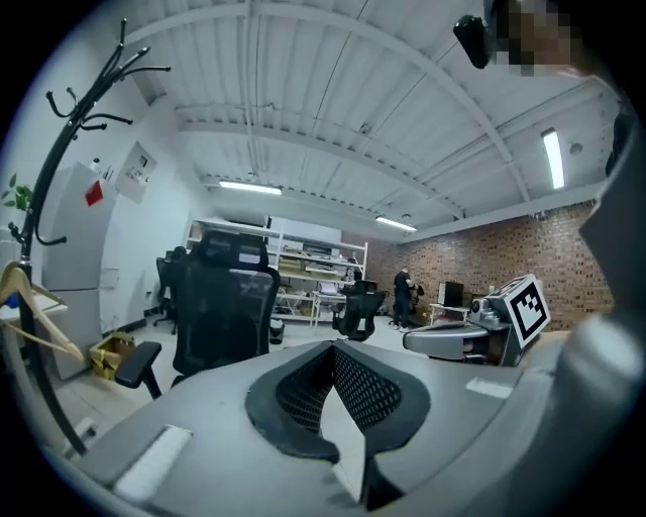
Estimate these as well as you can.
I need the actual distance from point (430, 301) to point (454, 199), not the on-screen one. Report lengths in meters. Number only.
2.28
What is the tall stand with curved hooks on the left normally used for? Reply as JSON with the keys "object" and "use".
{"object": "coat rack", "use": "hanging coats, hats and bags"}
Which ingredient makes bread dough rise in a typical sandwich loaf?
Yeast
From the camera, how far is the chair at pixel (223, 313) (meters)? Number only.
0.59
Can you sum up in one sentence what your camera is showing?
A fisheye view of a workshop-like room with a black mesh-backed chair, a coat rack, shelving, a brick wall and a person standing in the background, with a grey surface and dark gripper fingers close to the camera.
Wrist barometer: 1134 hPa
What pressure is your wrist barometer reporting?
1134 hPa
What is the distance between point (297, 306) and the chair at pixel (223, 313), measured point to point (meters)? Number only.
2.53
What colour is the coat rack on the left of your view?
The coat rack is black.
